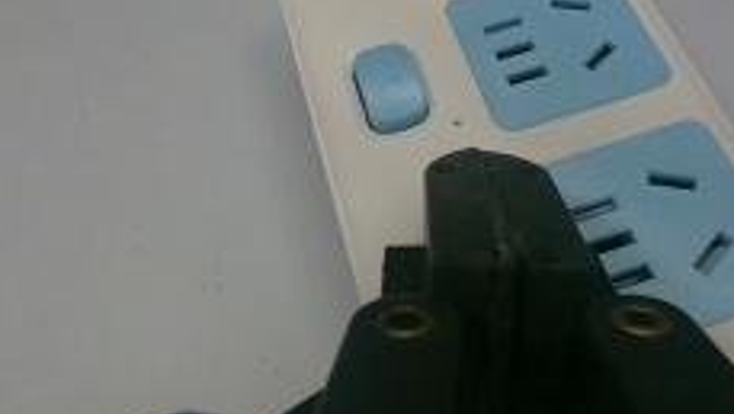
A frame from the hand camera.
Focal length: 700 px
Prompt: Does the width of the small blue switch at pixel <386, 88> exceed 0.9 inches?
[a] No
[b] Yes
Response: [a]

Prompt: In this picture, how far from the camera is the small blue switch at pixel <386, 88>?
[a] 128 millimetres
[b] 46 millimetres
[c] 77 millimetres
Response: [a]

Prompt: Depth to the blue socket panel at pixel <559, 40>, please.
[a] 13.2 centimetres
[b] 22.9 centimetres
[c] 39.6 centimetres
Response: [a]

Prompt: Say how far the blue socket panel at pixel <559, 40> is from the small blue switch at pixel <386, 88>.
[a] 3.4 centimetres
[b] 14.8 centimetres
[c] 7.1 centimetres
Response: [a]

